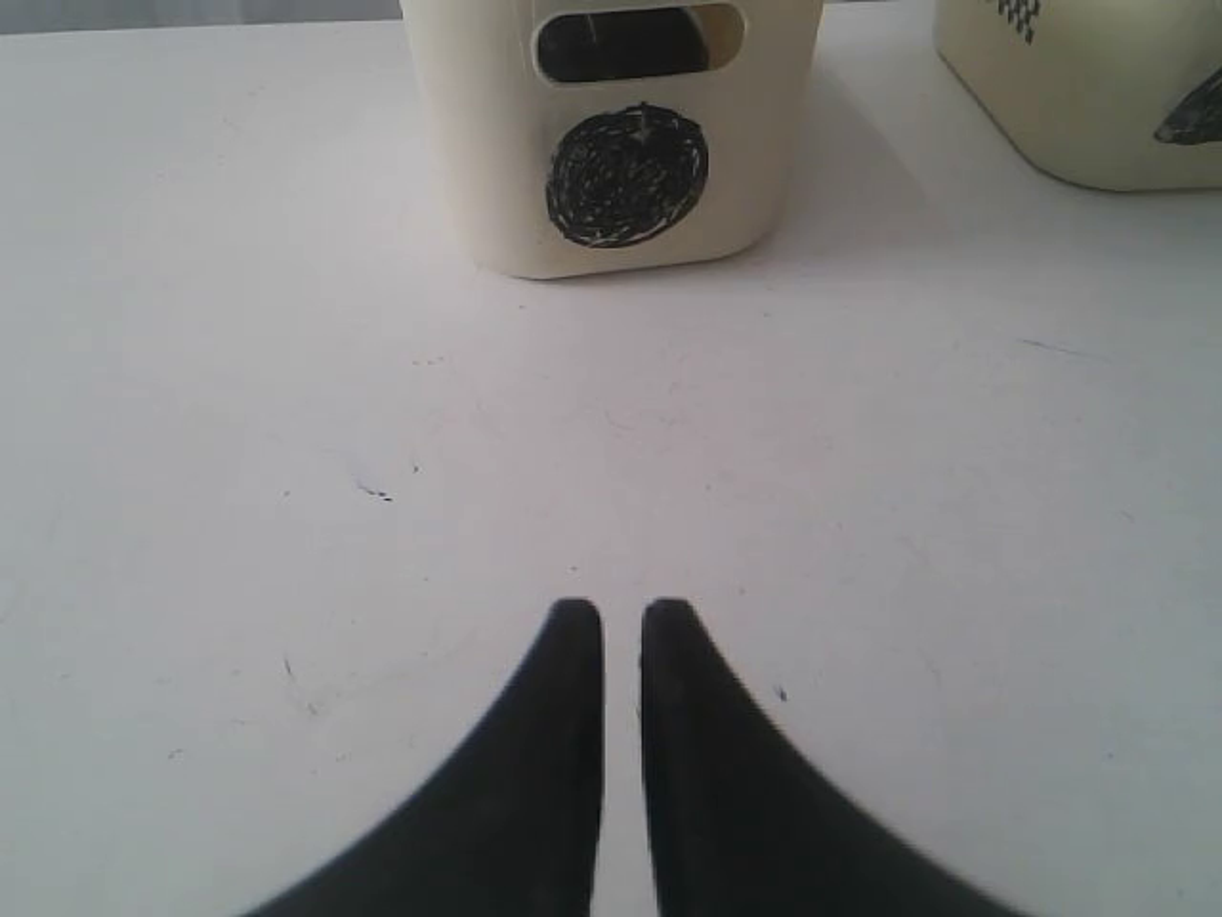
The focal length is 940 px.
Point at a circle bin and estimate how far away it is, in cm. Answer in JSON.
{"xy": [613, 134], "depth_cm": 36.0}
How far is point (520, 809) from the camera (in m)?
0.07
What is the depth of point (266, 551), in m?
0.30
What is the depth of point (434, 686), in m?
0.26
